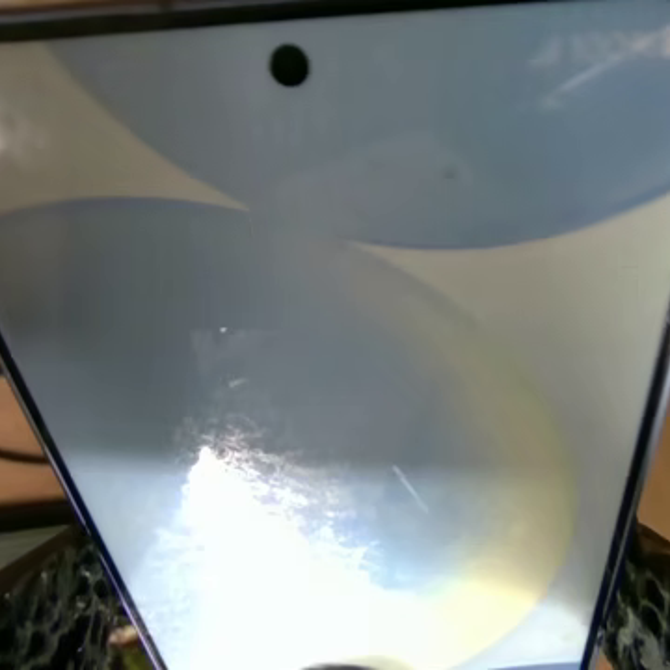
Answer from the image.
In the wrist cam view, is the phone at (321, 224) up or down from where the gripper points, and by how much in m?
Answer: 0.055 metres up
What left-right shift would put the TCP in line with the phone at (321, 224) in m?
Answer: 0.004 metres to the left
